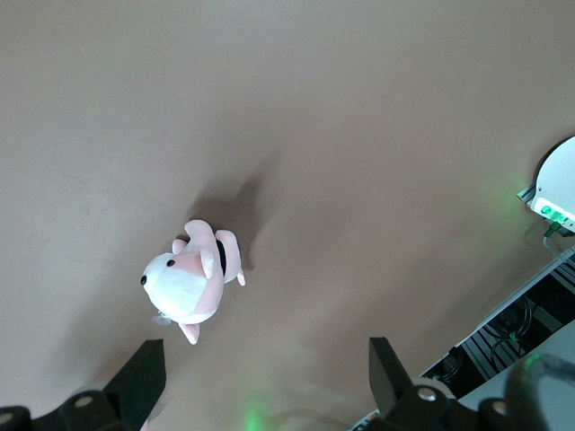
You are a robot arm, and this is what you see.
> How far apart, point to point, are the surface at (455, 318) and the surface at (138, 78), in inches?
30.3 in
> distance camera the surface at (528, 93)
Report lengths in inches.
21.5 in
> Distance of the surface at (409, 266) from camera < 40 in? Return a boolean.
true
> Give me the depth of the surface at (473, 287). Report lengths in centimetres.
73.4 cm
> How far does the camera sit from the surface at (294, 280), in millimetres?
666 mm
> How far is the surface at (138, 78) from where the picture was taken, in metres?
0.472 m
